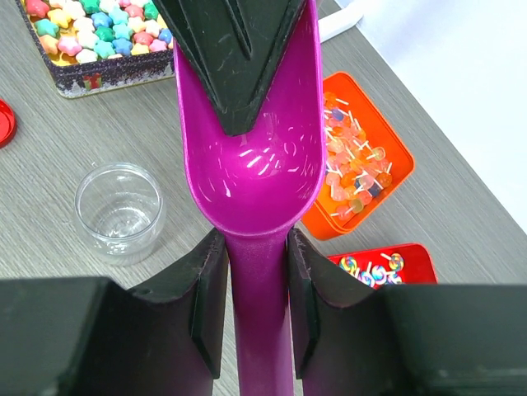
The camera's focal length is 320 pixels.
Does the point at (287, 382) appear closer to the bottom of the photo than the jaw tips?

yes

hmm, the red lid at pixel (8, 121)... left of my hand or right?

left

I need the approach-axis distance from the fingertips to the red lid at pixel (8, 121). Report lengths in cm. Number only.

19.8

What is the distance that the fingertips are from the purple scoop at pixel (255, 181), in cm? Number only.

2.6

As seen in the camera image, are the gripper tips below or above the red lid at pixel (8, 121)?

below

